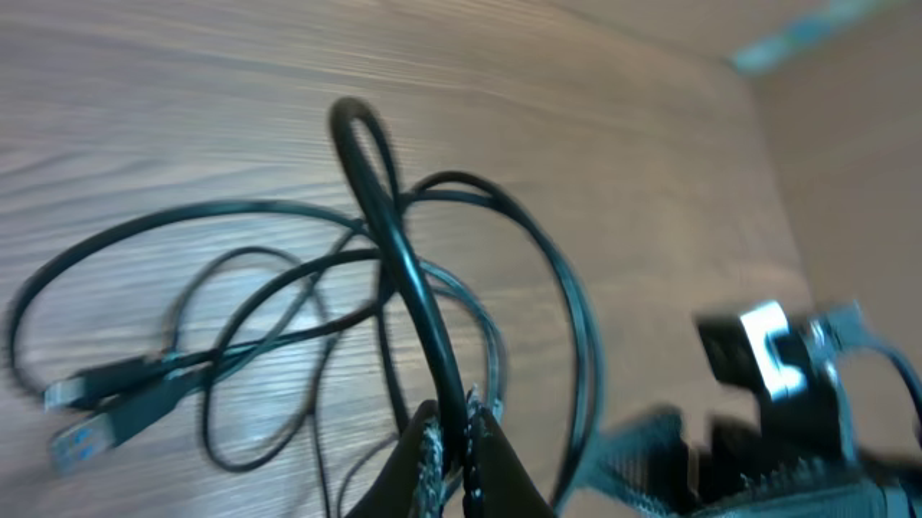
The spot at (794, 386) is 0.249 m above the table.
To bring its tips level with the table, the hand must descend 0.280 m.
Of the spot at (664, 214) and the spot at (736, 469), the spot at (736, 469) is higher.
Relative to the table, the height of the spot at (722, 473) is 0.199 m.
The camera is 0.367 m above the table.
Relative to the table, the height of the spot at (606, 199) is 0.000 m.
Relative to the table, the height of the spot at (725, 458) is 0.203 m.
